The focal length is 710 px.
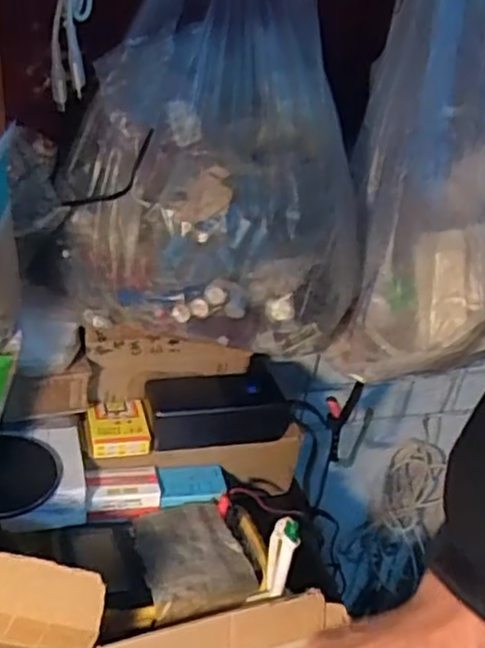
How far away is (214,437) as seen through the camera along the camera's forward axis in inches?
26.53

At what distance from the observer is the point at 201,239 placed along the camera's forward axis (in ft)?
1.628

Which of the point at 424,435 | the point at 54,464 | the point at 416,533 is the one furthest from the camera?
the point at 416,533

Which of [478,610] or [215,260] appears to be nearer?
[478,610]

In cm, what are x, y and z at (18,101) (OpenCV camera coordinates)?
(-19.0, -18.8, 59.2)

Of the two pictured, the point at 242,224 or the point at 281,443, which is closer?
the point at 242,224

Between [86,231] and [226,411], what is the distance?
220mm

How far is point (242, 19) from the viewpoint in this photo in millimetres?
504

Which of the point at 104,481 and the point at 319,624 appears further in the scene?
the point at 104,481

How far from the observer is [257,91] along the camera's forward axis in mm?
507

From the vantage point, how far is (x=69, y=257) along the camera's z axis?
57.8 centimetres

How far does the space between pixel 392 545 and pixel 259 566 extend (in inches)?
20.05

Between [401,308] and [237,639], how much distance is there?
11.38 inches

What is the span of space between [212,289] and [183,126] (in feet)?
0.378

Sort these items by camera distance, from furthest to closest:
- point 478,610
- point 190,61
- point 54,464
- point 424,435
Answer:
point 424,435
point 54,464
point 190,61
point 478,610

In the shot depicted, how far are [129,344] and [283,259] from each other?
0.662ft

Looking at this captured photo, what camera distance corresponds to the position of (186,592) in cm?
57.2

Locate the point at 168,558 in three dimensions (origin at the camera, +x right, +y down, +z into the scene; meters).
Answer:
(-0.063, 0.201, 0.594)

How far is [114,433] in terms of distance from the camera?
0.644 m

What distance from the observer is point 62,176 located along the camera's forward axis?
0.566m

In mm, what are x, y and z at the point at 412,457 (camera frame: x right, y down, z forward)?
(224, 180, 980)

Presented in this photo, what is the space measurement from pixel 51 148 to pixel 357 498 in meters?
0.636

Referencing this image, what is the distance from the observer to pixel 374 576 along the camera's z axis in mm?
1113
